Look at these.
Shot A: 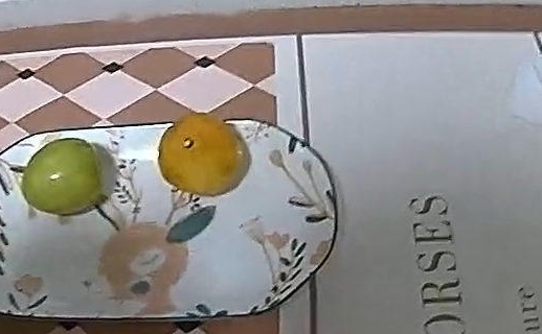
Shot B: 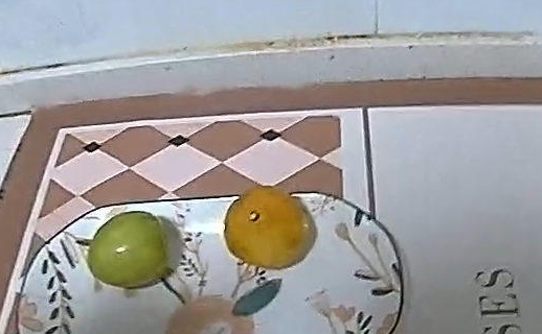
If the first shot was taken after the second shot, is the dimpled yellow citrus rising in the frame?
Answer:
yes
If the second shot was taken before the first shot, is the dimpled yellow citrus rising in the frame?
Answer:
yes
